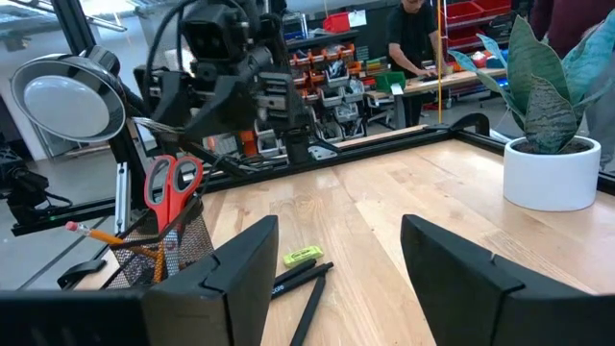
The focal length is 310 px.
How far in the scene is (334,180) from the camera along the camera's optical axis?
0.623 m

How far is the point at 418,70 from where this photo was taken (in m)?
2.601

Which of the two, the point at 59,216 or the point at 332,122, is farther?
the point at 332,122

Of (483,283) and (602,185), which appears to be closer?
(483,283)

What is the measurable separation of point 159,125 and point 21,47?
553.7 cm

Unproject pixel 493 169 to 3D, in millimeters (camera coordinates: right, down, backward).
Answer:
(319, -8, -533)

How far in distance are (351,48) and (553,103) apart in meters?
1.984

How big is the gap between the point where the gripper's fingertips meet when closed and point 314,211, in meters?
0.405

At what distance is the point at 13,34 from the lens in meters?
4.044

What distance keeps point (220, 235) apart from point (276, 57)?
0.942 feet

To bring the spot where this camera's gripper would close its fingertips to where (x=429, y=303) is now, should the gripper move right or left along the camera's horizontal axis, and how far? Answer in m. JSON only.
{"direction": "right", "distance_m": 0.023}

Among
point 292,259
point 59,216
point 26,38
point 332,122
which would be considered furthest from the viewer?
point 26,38

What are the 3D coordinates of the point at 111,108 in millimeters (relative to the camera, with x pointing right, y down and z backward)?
(-275, -93, -428)

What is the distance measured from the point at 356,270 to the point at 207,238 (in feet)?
0.644

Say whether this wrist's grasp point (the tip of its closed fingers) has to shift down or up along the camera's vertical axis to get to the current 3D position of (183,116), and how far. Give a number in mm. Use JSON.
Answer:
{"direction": "up", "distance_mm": 79}

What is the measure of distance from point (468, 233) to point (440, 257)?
34.4 centimetres

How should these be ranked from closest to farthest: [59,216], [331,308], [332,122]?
[331,308]
[59,216]
[332,122]

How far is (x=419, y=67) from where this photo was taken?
2.641 meters

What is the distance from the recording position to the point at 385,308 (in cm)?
29.3

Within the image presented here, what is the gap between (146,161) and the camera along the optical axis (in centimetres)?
66.9

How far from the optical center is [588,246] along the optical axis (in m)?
0.318

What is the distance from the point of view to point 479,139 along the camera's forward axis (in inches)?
25.44

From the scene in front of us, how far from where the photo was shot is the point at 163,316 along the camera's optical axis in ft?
0.125

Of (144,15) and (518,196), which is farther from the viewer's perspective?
(144,15)

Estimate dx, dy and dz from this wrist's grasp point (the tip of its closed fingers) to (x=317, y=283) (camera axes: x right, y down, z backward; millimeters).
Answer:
(-1, 100, -229)

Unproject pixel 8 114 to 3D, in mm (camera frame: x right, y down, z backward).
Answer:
(-4231, -838, -4311)

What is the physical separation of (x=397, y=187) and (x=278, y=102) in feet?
0.982
